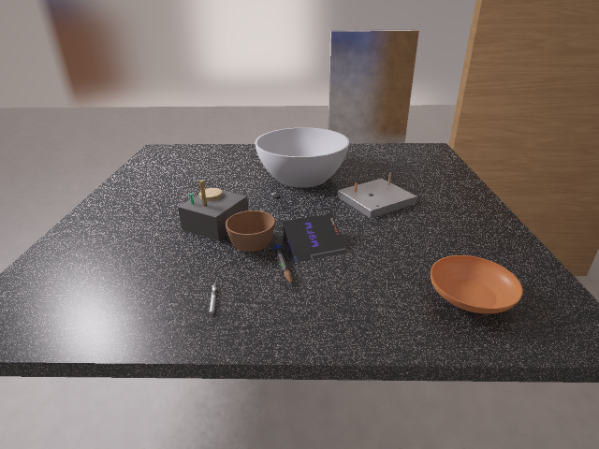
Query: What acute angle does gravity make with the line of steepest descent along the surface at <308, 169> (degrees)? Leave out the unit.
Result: 21
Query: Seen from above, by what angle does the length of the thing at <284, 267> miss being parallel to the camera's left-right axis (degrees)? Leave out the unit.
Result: 76
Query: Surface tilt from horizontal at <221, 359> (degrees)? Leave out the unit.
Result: 1
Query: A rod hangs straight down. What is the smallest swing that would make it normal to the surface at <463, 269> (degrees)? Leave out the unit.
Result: 37
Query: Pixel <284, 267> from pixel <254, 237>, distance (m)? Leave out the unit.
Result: 0.094
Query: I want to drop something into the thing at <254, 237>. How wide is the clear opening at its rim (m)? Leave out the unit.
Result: 0.095
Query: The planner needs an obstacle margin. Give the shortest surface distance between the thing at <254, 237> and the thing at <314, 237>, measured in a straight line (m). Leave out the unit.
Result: 0.016
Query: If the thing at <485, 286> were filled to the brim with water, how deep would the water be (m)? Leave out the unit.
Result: 0.031
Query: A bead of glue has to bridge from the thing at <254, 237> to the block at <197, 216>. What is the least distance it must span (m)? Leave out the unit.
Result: 0.012
